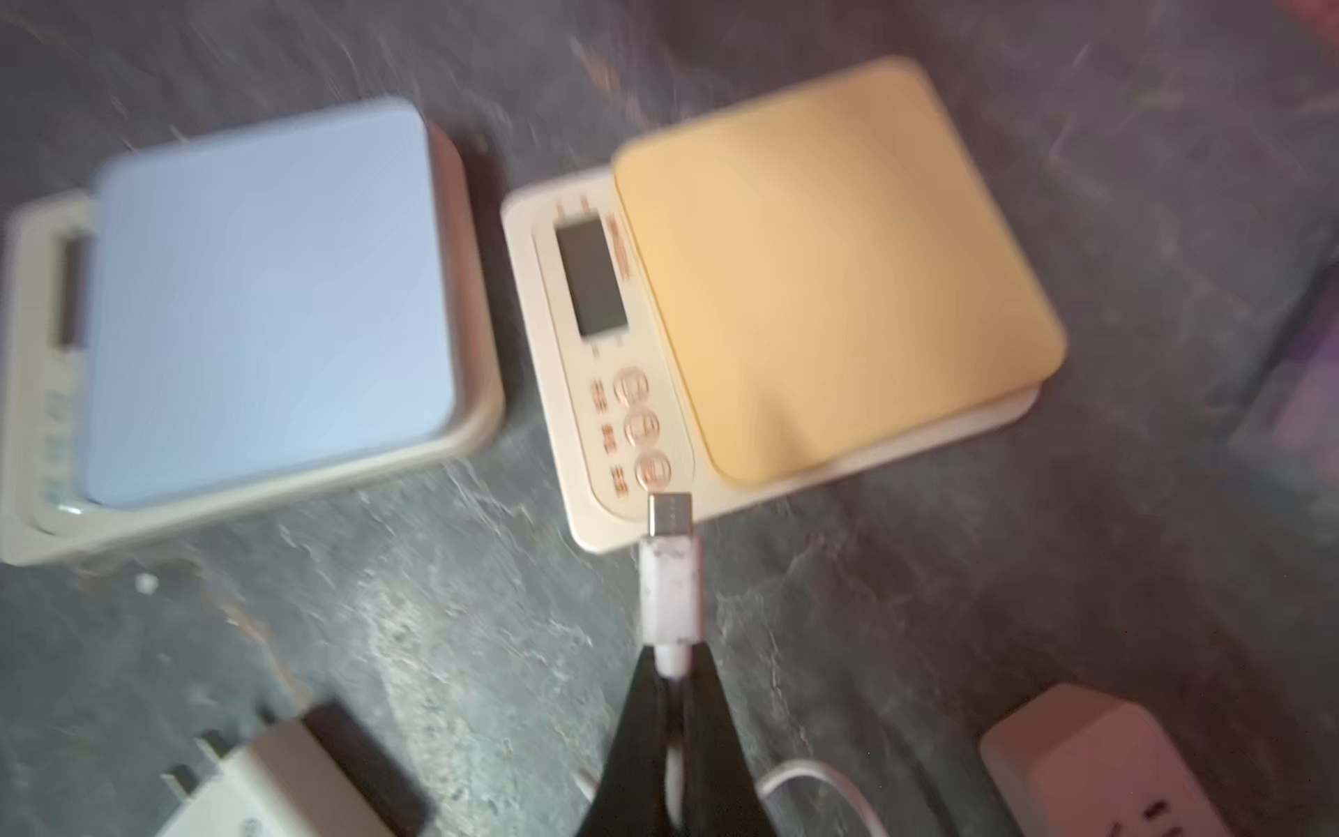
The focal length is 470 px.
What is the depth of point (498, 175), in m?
0.22
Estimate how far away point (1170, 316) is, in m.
0.20
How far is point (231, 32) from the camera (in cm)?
24.0
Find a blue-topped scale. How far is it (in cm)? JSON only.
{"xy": [268, 305], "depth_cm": 16.9}
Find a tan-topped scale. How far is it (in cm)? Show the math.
Location: (833, 276)
Edges: (538, 372), (1005, 222)
Span in the image = sqrt((1005 - 538)**2 + (372 - 222)**2) = 490 px
Real span ~ 17.7 cm
Distance from the camera = focal length * real span / span in the image = 470 * 17.7 / 490 = 17.0 cm
